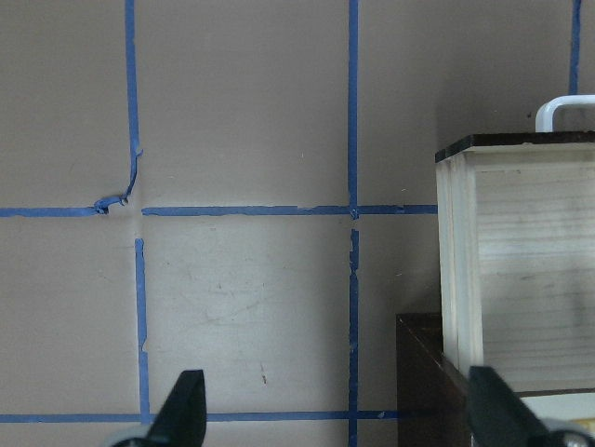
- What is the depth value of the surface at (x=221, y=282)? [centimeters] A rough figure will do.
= 48
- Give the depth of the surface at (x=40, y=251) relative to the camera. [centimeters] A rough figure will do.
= 47
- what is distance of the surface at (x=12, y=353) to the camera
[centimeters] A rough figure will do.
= 48
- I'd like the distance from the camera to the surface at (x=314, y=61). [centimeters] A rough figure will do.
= 46
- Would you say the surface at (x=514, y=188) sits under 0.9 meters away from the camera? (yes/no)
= Yes.
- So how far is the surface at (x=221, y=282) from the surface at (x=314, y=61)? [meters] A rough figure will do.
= 0.26
